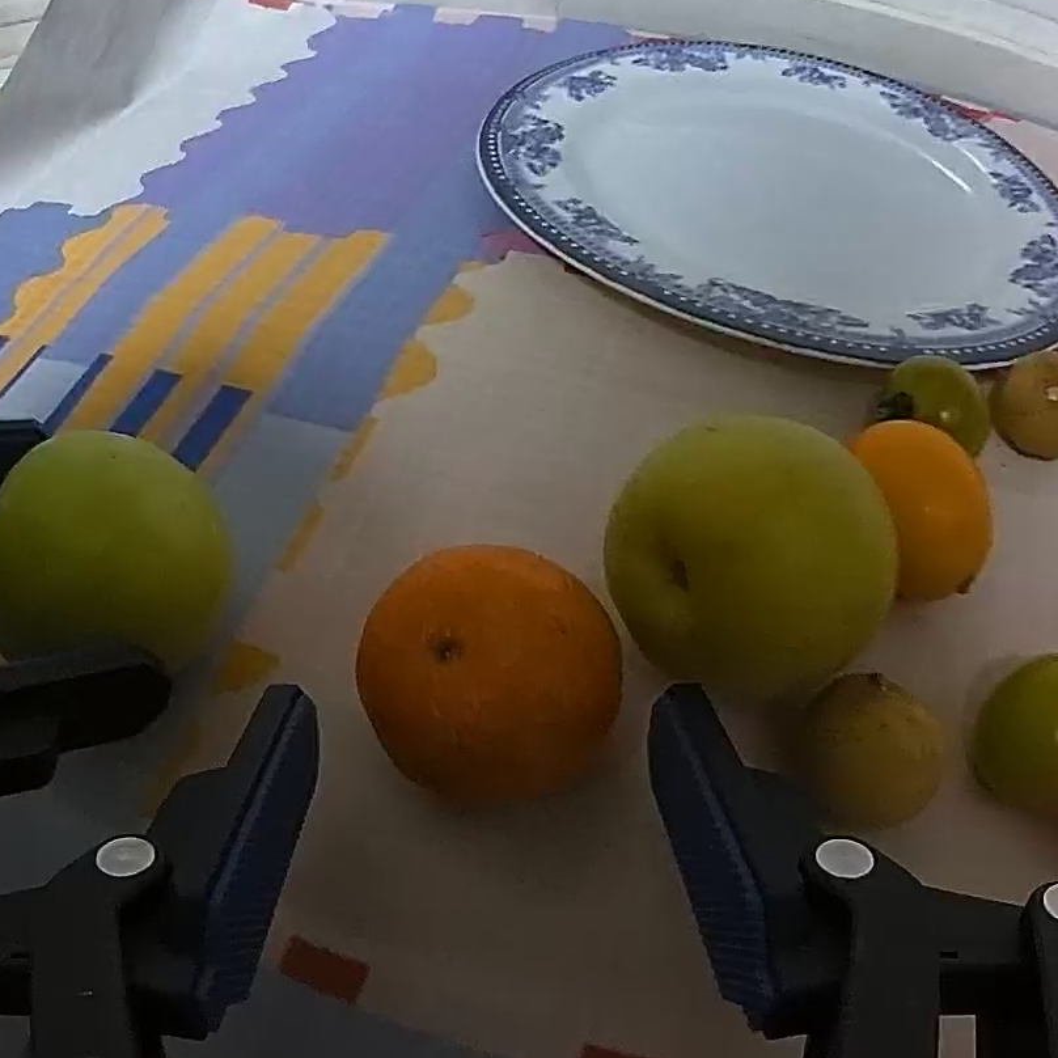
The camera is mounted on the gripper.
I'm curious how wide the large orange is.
4.0 cm
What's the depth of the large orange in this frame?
11.2 cm
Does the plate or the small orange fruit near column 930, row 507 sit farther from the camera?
The plate
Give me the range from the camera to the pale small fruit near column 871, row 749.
11.2 cm
